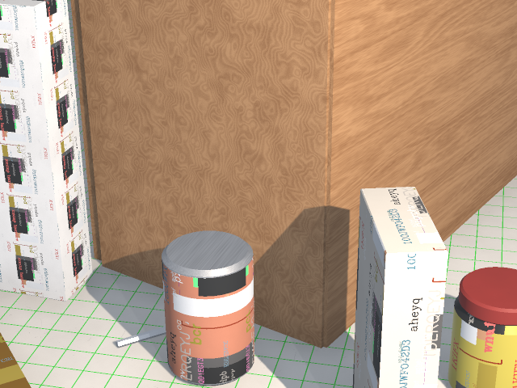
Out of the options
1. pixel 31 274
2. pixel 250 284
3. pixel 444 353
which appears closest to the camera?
pixel 250 284

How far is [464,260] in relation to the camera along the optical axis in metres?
1.003

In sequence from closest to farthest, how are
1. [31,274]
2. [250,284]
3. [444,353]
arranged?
[250,284] < [444,353] < [31,274]

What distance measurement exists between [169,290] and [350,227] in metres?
0.167

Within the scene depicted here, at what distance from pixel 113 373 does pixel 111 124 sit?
23.1 centimetres

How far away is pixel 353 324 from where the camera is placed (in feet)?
2.950

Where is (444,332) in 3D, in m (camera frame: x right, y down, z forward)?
(0.166, 0.124, 0.886)

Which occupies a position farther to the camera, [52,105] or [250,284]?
[52,105]

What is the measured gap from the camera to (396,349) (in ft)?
2.192

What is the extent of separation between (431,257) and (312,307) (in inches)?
9.13

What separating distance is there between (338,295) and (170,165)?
0.624 feet

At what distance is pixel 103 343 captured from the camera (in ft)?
2.870

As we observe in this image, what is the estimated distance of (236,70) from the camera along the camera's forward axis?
2.651ft

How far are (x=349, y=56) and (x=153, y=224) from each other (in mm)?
269

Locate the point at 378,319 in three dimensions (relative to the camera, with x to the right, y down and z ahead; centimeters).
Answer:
(8.1, 8.5, 67.2)

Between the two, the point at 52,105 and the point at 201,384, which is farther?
the point at 52,105

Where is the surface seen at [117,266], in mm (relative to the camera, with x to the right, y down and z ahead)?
(-140, 72, 986)

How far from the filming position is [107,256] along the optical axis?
0.990 metres

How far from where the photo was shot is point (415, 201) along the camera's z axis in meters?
0.704

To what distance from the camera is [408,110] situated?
888 mm

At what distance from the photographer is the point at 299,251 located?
33.06 inches

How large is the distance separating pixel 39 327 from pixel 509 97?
56.6 centimetres
